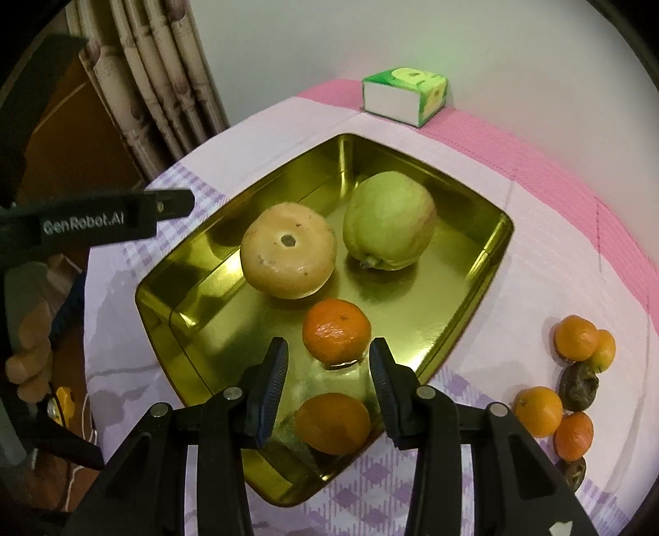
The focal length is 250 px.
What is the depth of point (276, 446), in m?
0.14
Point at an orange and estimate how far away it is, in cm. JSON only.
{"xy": [335, 328], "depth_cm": 13.9}
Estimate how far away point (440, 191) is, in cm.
18.6
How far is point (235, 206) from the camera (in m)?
0.18
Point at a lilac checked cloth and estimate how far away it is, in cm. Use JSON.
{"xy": [378, 490], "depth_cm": 11.6}
